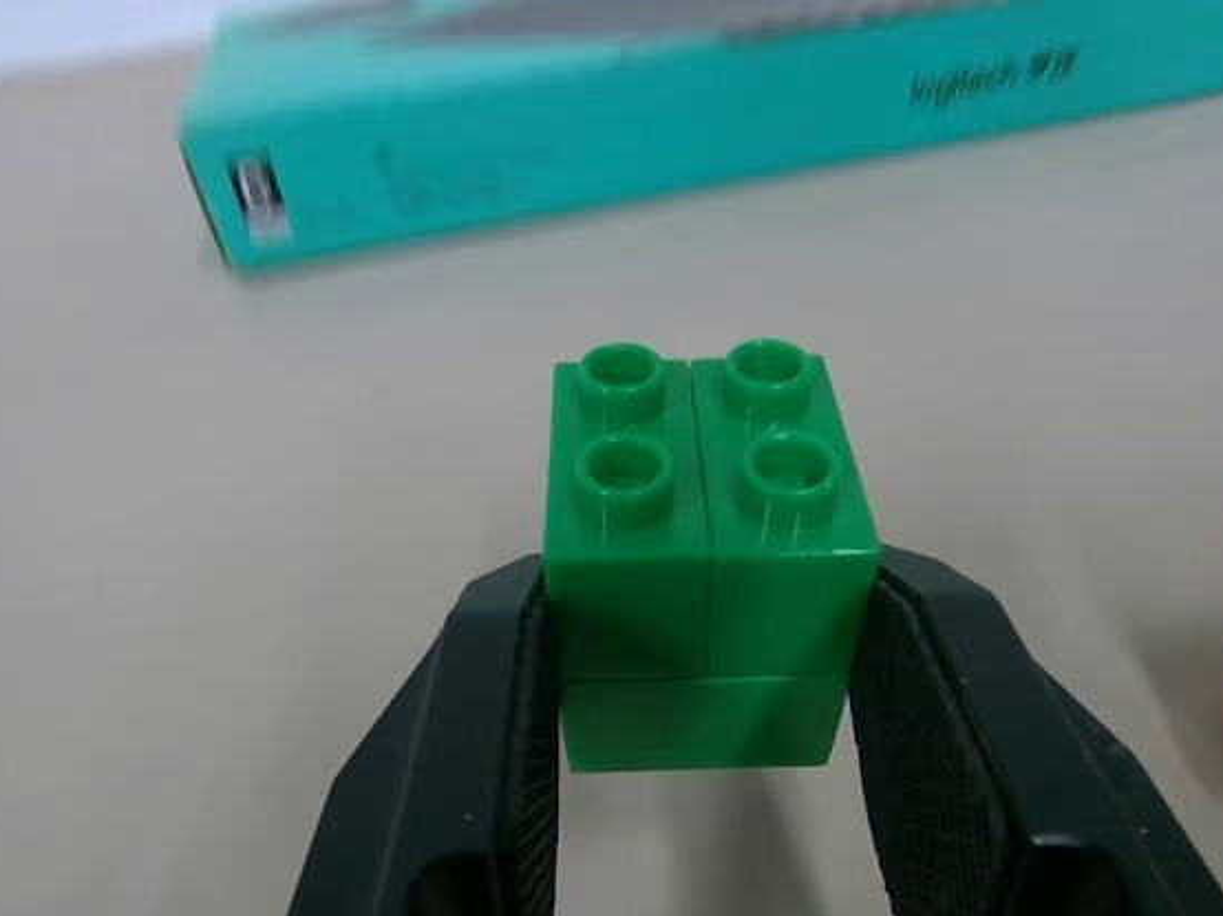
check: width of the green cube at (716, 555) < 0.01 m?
No.
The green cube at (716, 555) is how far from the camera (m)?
0.082 m.
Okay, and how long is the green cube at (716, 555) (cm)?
4.9 cm.
